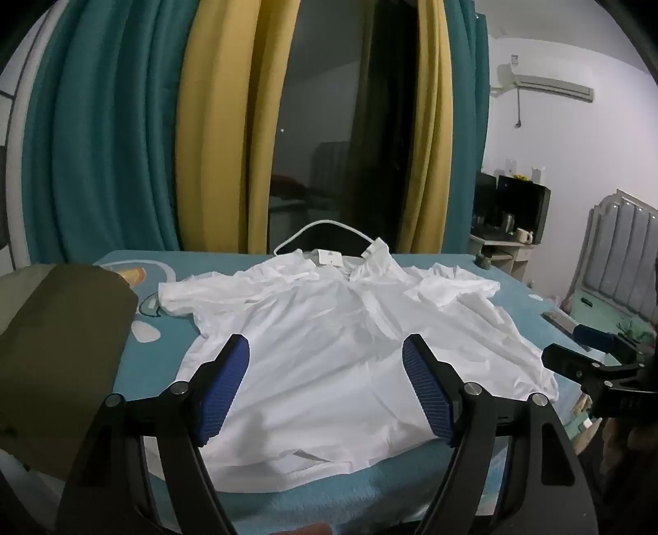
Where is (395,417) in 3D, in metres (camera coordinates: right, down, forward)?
(0.071, 0.152, 0.221)

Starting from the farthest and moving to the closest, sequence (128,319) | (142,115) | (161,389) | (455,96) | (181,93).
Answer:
(455,96)
(181,93)
(142,115)
(128,319)
(161,389)

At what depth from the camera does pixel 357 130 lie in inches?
47.16

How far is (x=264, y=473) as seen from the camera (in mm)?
153

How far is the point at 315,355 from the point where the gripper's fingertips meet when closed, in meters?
0.20

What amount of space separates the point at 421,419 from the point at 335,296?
0.28 metres

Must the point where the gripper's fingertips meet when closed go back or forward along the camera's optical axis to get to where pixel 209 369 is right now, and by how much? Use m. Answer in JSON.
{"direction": "back", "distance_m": 0.051}

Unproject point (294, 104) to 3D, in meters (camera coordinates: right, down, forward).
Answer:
(-0.147, -0.758, 0.987)

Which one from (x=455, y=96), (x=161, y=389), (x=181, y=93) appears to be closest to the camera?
(x=161, y=389)

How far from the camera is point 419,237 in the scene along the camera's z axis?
1.06 m

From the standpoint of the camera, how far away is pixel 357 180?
130.3 centimetres

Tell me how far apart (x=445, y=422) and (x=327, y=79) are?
4.522 ft

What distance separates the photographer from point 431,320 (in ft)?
1.31

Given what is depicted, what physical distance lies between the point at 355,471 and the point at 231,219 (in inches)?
25.23

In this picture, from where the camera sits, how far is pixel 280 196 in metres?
1.17

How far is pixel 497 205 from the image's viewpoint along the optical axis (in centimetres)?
153.0

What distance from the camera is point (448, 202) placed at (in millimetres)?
1103

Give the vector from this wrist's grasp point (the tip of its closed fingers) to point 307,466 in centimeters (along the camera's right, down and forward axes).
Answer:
(-1.5, 13.1, 3.5)

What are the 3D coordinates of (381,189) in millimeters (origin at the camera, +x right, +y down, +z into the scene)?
(287, -411, 1250)

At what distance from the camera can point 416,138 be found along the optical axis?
3.227 feet

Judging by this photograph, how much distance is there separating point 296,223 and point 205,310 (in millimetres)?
951

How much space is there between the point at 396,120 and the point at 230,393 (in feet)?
4.49

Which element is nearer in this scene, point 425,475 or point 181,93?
point 425,475

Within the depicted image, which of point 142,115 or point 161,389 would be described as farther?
point 142,115

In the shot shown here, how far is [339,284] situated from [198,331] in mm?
285

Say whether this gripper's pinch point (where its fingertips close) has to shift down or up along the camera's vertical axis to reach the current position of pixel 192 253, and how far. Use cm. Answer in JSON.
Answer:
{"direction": "up", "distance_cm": 7.6}

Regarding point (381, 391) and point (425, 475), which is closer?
point (425, 475)
